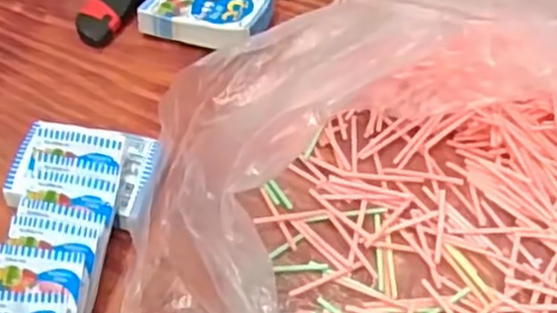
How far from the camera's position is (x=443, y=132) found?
57.0 centimetres

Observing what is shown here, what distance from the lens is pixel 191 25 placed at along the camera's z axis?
621mm

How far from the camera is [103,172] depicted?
50.0 centimetres

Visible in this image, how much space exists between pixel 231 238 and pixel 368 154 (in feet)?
0.57

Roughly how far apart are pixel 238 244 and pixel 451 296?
0.16 m

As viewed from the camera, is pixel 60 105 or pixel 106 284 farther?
pixel 60 105

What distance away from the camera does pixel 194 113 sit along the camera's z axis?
503mm

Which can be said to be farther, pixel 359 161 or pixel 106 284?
pixel 359 161

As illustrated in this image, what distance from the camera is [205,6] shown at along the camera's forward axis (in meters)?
0.64

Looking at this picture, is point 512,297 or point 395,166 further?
point 395,166

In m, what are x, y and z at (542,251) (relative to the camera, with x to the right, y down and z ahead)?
(0.184, 0.067, 0.521)

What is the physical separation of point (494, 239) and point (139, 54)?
0.33 metres

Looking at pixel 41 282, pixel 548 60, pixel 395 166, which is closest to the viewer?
pixel 41 282

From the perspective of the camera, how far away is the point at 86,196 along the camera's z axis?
490mm

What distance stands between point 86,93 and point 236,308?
26.3 cm

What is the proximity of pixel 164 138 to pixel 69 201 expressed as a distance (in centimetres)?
7.9

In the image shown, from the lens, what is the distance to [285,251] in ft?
1.68

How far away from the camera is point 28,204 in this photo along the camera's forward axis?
19.21 inches

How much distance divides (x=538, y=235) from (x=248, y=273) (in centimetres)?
22.4

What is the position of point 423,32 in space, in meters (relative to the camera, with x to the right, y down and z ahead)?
(0.090, -0.078, 0.466)

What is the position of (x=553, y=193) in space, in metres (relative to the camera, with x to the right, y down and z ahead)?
(0.199, 0.027, 0.543)

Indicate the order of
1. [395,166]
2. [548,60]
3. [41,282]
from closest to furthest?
[41,282]
[548,60]
[395,166]

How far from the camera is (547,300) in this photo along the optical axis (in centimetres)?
49.4
